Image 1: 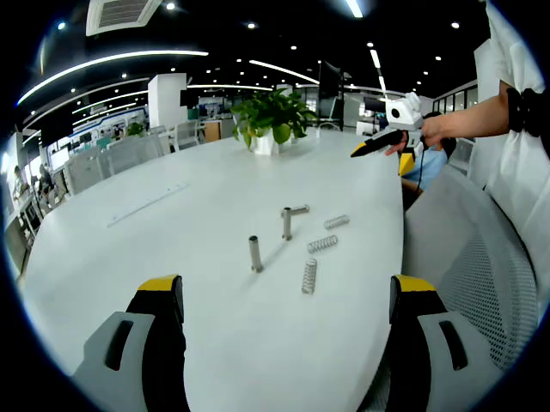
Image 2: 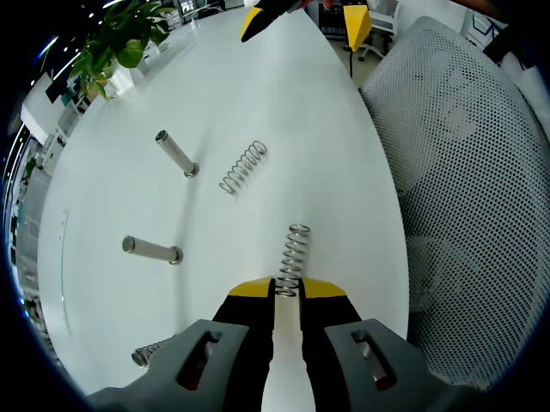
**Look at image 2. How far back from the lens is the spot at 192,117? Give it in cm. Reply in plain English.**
Maybe 20.0 cm.

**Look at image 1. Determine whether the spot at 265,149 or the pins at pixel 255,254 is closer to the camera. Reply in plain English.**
Going with the pins at pixel 255,254.

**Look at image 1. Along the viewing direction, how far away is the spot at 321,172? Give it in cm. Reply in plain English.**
59.7 cm, roughly.

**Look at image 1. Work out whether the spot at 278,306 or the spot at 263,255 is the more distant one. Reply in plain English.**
It's the spot at 263,255.

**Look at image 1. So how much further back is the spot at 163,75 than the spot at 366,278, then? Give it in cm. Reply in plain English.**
354.0 cm behind.

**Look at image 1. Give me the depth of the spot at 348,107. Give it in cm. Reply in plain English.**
The depth is 506.2 cm.

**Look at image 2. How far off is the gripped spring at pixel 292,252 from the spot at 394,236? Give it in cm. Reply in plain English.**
Estimated: 8.6 cm.

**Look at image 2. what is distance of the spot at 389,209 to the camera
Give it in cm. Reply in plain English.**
That's 13.9 cm.

